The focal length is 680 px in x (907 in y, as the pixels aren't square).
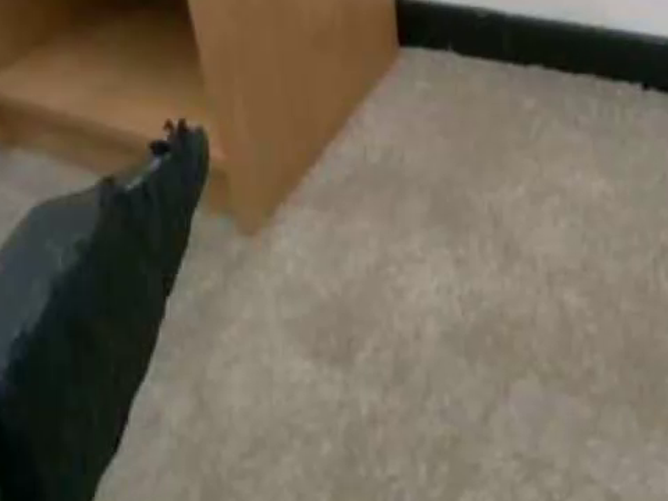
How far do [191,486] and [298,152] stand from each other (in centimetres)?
29.9

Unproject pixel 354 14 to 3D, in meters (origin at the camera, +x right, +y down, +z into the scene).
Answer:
(0.024, -0.205, 0.769)

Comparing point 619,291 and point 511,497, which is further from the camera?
point 619,291

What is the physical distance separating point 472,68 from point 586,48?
141mm

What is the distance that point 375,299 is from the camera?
60.4 centimetres

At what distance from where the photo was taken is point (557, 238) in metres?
0.605

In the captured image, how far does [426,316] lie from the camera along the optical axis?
578 mm

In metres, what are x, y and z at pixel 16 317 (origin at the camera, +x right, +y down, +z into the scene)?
(-0.035, 0.005, 0.083)

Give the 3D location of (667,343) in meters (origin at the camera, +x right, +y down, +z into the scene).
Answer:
(0.262, 0.056, 0.508)

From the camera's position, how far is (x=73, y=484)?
0.291 feet

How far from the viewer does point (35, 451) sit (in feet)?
0.268

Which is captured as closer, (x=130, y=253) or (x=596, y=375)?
(x=130, y=253)

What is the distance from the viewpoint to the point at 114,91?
779 millimetres

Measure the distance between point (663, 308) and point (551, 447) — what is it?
0.144 m

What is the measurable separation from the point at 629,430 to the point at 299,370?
25.8 cm

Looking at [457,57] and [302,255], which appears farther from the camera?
[457,57]

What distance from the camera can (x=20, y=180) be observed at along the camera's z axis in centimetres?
83.0

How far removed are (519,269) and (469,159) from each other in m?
0.145

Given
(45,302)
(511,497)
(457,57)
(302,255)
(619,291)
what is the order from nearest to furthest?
1. (45,302)
2. (511,497)
3. (619,291)
4. (302,255)
5. (457,57)

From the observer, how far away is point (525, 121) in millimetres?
728

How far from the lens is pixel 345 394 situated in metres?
0.545

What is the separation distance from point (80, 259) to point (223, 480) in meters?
0.448

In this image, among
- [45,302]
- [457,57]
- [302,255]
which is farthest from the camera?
[457,57]
